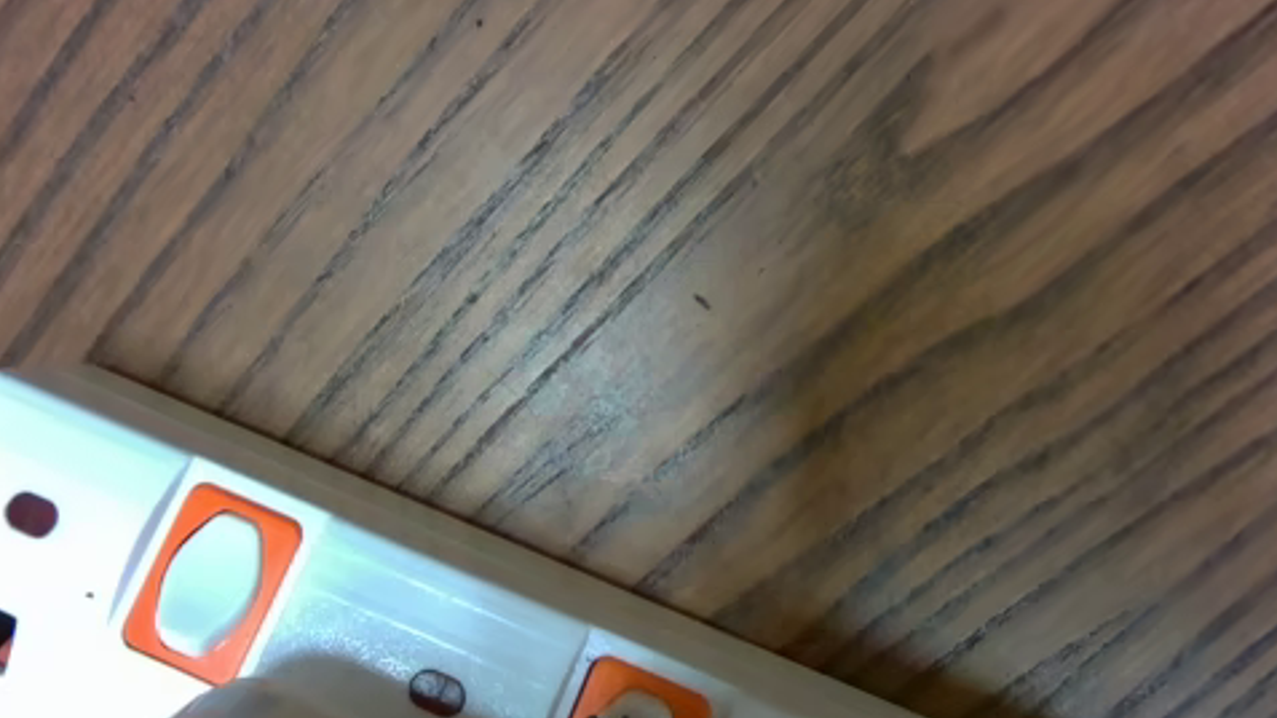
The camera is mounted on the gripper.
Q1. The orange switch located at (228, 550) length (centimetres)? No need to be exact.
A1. 2 centimetres

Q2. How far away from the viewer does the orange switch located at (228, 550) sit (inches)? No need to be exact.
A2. 4 inches

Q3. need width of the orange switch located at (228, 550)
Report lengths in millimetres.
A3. 16 millimetres

